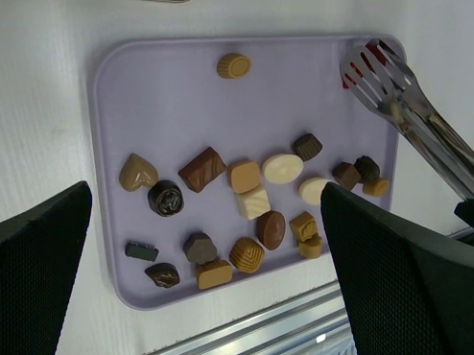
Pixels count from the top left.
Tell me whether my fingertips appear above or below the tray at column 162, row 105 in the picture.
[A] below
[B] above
A
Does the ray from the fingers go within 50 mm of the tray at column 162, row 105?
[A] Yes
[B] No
B
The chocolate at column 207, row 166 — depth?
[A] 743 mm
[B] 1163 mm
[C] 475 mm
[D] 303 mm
D
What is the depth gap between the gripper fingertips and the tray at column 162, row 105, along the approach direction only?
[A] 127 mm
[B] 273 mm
A
